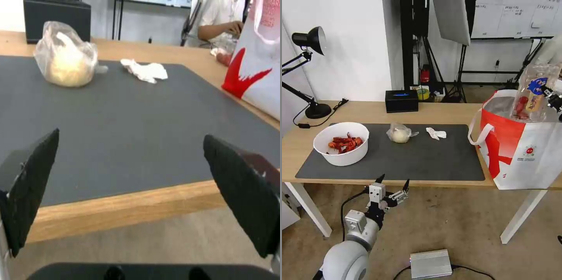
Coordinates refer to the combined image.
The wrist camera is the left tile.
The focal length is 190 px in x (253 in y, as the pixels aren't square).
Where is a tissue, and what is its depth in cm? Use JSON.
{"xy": [145, 71], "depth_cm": 45.6}
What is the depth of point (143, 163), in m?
0.239
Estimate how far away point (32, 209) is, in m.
0.096
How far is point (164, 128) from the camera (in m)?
0.306
